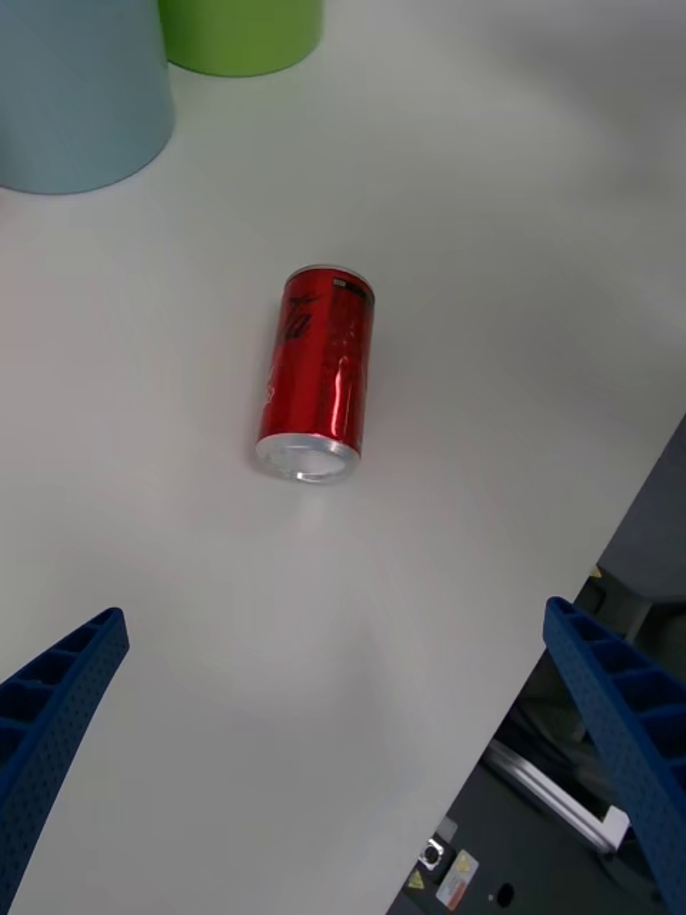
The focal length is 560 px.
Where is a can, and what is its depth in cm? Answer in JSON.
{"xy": [313, 415], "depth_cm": 25.8}
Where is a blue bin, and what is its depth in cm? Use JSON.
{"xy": [72, 96], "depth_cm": 30.3}
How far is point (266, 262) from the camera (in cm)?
35.2
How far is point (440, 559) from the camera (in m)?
0.290
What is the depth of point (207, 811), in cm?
23.9
